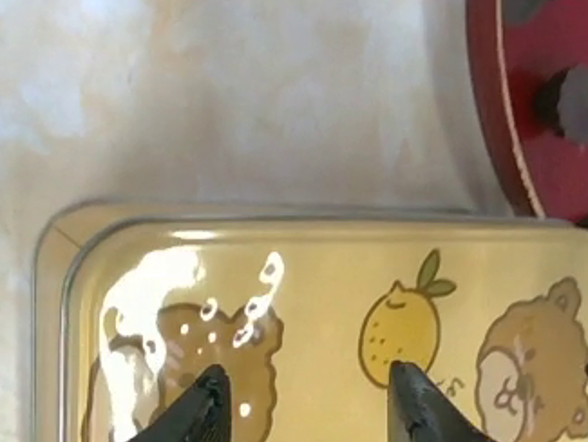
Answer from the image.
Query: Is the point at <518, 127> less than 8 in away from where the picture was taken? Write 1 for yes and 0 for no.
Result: 0
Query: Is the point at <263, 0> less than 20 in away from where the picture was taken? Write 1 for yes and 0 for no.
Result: 1
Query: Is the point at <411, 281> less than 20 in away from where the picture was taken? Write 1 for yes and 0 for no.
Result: 1
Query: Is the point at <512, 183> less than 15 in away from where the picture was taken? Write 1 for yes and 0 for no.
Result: 1
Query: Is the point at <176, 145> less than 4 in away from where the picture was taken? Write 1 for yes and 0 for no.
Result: 0
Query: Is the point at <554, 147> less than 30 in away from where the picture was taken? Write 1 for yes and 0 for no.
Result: 1
